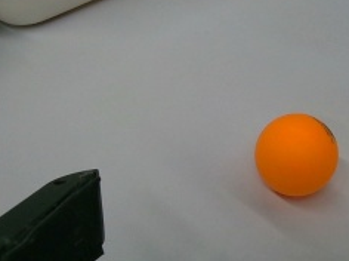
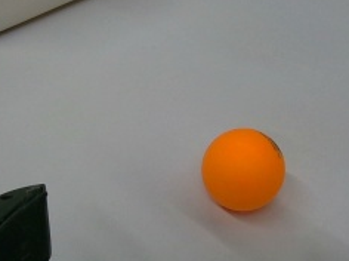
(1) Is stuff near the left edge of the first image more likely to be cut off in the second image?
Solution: yes
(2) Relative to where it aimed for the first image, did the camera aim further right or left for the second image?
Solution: right
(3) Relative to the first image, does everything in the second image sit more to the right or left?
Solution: left
